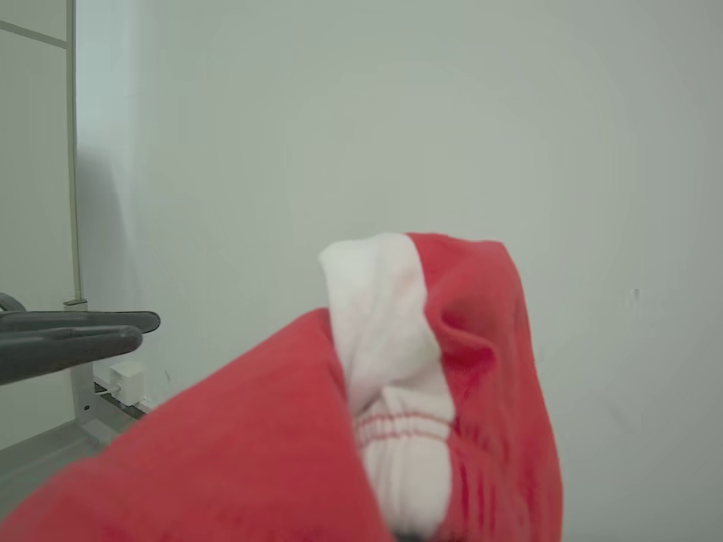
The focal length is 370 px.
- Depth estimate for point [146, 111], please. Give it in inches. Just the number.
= 32.1
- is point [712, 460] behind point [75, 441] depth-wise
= Nope.
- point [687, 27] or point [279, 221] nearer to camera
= point [687, 27]
